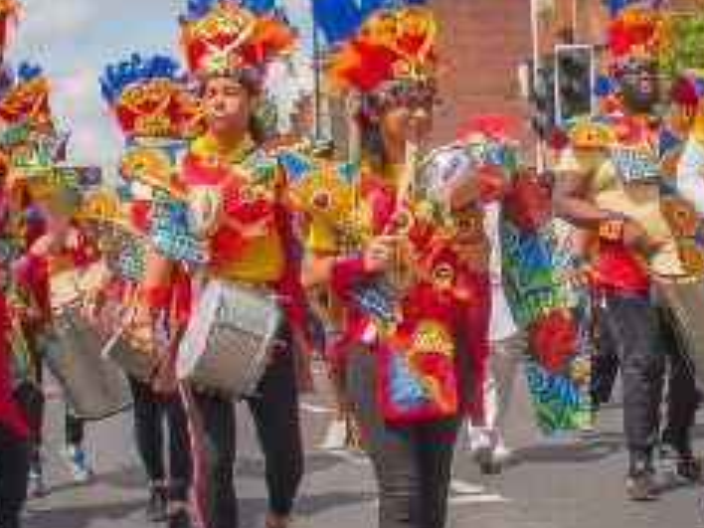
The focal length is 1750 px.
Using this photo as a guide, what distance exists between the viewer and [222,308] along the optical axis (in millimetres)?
6401

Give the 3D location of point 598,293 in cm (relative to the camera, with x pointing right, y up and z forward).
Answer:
(154, -19, 1088)

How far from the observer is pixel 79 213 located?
9.23 m

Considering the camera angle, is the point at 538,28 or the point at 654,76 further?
the point at 538,28

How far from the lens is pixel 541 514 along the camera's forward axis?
878 centimetres

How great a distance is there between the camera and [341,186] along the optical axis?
6.00 metres

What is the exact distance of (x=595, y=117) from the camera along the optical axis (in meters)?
9.66

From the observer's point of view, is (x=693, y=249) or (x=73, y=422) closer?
(x=693, y=249)

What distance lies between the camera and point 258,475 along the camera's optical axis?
10762 millimetres

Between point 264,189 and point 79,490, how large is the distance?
4428mm

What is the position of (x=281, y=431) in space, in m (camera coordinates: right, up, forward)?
(-0.27, -0.65, 6.95)

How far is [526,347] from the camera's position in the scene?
6301 millimetres

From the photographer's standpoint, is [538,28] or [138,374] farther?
[538,28]

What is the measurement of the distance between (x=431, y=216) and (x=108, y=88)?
5329 millimetres

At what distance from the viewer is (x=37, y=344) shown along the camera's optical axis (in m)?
8.64

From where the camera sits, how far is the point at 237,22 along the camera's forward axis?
6.90m

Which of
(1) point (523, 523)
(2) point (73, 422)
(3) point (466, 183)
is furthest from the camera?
(2) point (73, 422)

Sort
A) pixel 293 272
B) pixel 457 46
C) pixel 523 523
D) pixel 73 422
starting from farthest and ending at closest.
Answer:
pixel 457 46, pixel 73 422, pixel 523 523, pixel 293 272

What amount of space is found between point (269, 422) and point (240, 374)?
558 millimetres

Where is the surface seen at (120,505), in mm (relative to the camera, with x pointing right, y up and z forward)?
(-1287, -1350, 10027)

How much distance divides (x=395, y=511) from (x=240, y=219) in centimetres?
152

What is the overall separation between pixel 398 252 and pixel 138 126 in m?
5.08

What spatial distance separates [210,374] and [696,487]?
12.5 feet
